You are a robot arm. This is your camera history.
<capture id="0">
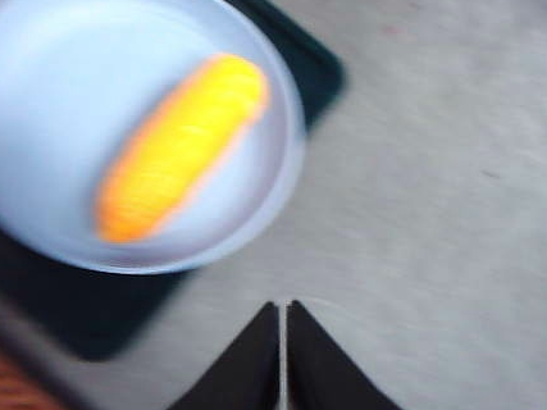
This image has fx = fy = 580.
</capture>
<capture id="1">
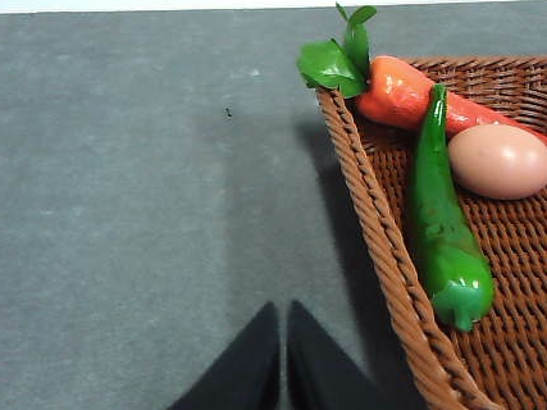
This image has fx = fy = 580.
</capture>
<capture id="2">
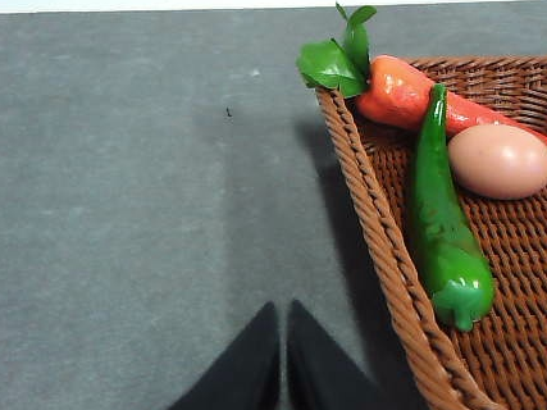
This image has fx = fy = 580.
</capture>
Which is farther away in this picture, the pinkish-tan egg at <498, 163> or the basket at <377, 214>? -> pinkish-tan egg
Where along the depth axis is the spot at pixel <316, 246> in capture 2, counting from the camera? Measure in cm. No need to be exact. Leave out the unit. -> 34
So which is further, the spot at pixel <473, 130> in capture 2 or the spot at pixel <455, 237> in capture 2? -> spot at pixel <473, 130> in capture 2
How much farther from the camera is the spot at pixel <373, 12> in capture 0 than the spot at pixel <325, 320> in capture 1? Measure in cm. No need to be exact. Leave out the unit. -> 17
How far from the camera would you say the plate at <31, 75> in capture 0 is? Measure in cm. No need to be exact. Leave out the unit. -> 37
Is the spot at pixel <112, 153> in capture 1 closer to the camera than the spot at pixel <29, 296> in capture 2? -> No
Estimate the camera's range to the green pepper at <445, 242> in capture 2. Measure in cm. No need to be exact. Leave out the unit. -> 27
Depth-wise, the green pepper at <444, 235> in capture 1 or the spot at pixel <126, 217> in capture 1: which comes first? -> green pepper at <444, 235> in capture 1
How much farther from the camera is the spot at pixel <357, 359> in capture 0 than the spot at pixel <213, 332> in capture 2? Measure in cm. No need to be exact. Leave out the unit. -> 8
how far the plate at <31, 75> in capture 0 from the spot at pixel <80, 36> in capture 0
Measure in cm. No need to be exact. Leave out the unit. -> 4
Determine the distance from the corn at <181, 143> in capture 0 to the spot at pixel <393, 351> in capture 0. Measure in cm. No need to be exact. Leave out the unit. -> 18
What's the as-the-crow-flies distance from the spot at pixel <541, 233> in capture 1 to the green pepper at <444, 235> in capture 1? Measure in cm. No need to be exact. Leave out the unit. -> 9
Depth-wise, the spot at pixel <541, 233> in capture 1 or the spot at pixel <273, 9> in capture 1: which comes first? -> spot at pixel <541, 233> in capture 1
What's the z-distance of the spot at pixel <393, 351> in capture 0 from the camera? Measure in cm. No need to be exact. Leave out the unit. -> 37
